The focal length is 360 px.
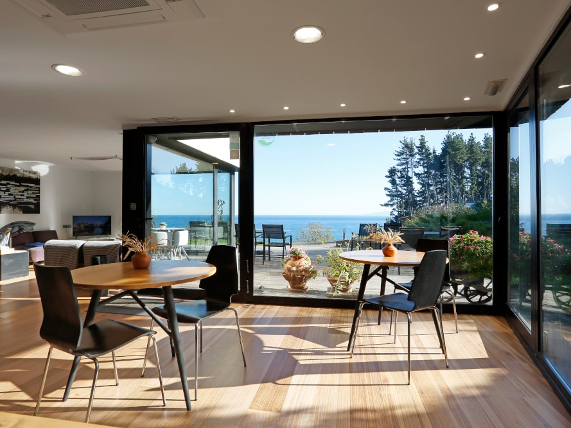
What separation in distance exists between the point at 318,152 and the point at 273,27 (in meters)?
2.29

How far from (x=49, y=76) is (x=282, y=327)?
3.15 metres

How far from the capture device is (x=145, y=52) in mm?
2669

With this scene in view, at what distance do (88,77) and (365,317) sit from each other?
3.61 m

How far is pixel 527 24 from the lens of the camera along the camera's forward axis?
228 centimetres

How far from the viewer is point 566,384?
2.14 m

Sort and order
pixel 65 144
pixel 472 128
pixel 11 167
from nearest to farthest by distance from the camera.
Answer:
1. pixel 472 128
2. pixel 65 144
3. pixel 11 167

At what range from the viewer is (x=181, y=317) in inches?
93.9

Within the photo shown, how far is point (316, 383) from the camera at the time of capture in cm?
243

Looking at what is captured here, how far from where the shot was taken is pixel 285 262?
15.3 feet

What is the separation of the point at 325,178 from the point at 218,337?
2.25 meters

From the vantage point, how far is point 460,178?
4.19m

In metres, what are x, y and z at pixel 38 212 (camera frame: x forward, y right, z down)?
(8.59, -5.89, -0.05)

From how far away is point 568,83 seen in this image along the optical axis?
6.98 ft

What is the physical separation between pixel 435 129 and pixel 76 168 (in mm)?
8982

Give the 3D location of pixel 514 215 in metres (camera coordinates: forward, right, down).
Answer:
(3.61, 2.30, 0.01)

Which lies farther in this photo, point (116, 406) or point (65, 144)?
point (65, 144)

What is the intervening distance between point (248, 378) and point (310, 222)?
234 centimetres

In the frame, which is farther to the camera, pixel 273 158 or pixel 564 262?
pixel 273 158

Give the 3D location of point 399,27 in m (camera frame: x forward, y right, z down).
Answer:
(2.31, 0.73, -1.21)

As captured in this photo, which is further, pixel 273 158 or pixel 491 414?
pixel 273 158

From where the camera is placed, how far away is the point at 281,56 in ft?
9.01

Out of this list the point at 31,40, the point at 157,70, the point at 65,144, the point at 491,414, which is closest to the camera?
the point at 491,414
